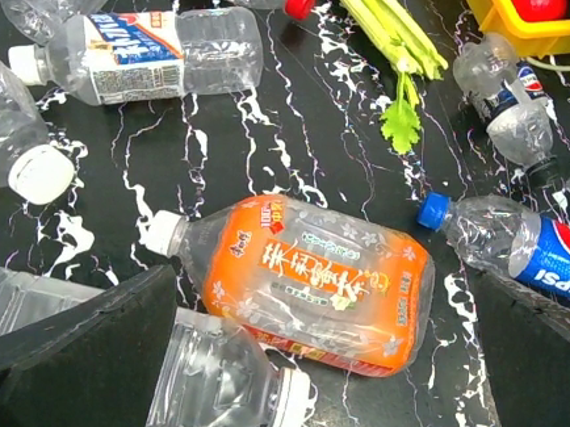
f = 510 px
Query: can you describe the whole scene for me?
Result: several empty clear plastic bottles are lying around on a black surface with white marble-like veins, including one with a big orange label in the middle. there's some leafy green celery-like stalks at the top and part of a yellow container with something red in it in the corner. two dark gripper fingers reach in from the bottom left and right.
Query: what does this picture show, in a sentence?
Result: it shows a robot gripper over a black marbled surface scattered with empty plastic bottles, with some green stalks and part of a yellow container near the top.
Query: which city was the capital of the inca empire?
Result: cusco was the capital of the inca empire.
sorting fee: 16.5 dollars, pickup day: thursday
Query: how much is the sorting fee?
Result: 16.5 dollars
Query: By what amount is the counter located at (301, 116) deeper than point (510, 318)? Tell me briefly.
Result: Looks like 36.8 centimeters.
